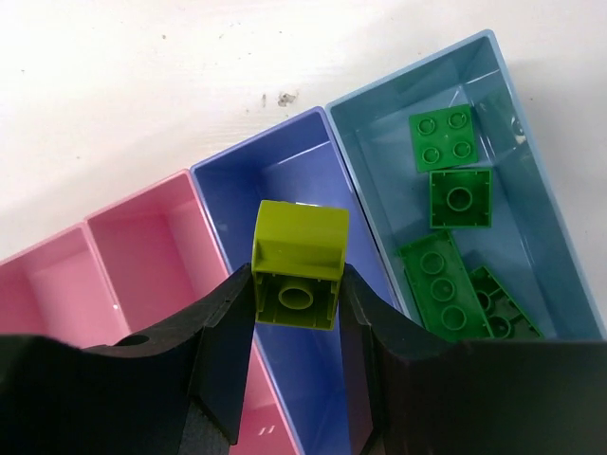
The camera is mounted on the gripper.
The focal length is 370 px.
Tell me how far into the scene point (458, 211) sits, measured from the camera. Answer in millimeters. 202 millimeters.
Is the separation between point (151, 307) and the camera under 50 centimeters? yes
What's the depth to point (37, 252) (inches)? I'd estimate 9.3 inches.
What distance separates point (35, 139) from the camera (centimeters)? Somewhere near 30.2 centimeters.
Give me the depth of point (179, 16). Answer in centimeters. The depth is 25.9 centimeters.
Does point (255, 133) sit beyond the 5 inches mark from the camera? yes
